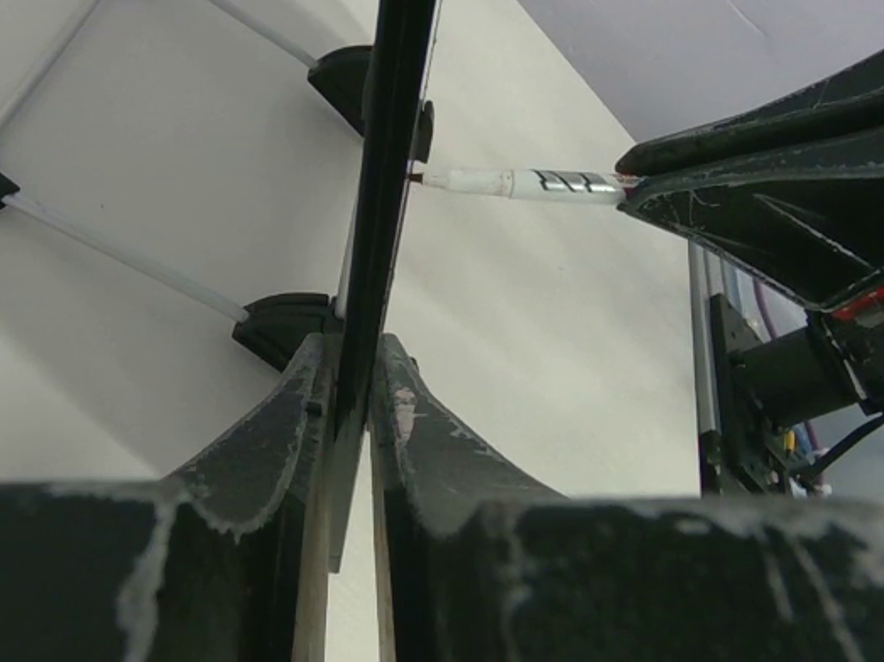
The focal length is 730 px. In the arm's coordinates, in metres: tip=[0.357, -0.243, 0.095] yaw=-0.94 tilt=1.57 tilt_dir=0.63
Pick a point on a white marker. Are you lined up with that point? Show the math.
White marker: pixel (521, 184)
Going straight down, the gripper lands at: (148, 492)
Gap right in the image ≈ 0.066 m
Gap up in the image ≈ 0.088 m
Image right, in the arm's axes = (cos(yaw), sin(yaw)) = (cos(-0.94), sin(-0.94)) = (0.590, -0.808)
Image up, in the arm's axes = (-sin(yaw), cos(yaw)) = (0.808, 0.590)
Move = gap right × image right + gap up × image up = 0.066 × (0.590, -0.808) + 0.088 × (0.808, 0.590) = (0.110, -0.001) m
Target = tip + move = (0.357, -0.243) + (0.110, -0.001) = (0.467, -0.244) m
Distance to move = √(0.110² + (-0.001)²) = 0.110 m
Lined up (within 0.02 m)? 0.110 ≥ 0.02, so no
